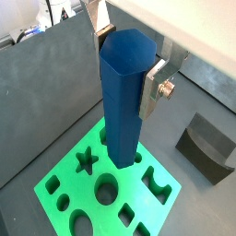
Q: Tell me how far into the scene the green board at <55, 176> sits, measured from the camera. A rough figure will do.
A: 327 millimeters
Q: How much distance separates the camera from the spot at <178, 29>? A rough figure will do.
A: 70 millimeters
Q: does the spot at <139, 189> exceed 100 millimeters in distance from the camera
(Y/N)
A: Y
